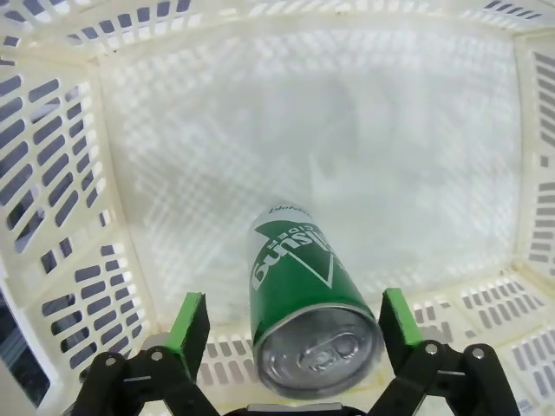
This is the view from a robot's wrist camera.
> Say how far the surface at <485, 170> is from the surface at <88, 39>. Use a full sentence.
A string stretched from the surface at <485, 170> to the surface at <88, 39> would measure 30.9 cm.
> From this vantage point, how far off is the surface at <405, 258>? Use a full sentence.
From the lens, the surface at <405, 258> is about 24.9 cm away.
> which is nearer, the surface at <485, 170> or the surface at <31, 134>
Use a full sentence.
Between the surface at <485, 170> and the surface at <31, 134>, the one more in the foreground is the surface at <31, 134>.
> how far the surface at <440, 27> from the surface at <31, 134>
Use a full sentence.
The distance of the surface at <440, 27> from the surface at <31, 134> is about 28.1 cm.
> How far does the surface at <311, 326> lie from the point of view of this shot? Use a full sentence.
The surface at <311, 326> has a depth from the camera of 10.9 cm.
> How far from the camera would you say the surface at <88, 39> is? Use a full sentence.
The camera's distance to the surface at <88, 39> comes out to 14.0 cm.
